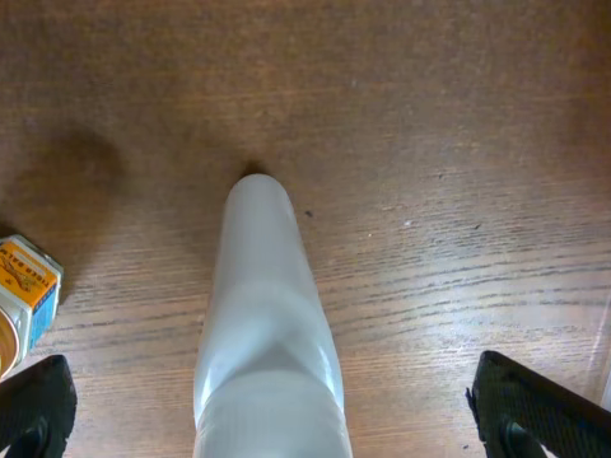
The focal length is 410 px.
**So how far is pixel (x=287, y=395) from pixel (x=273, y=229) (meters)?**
0.062 m

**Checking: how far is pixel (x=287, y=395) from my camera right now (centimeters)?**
7.5 cm

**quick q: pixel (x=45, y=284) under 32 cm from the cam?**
yes

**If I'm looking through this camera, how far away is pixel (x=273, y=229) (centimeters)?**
12.9 cm

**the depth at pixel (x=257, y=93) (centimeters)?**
15.3 cm

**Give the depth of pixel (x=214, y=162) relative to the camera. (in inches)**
6.3 in

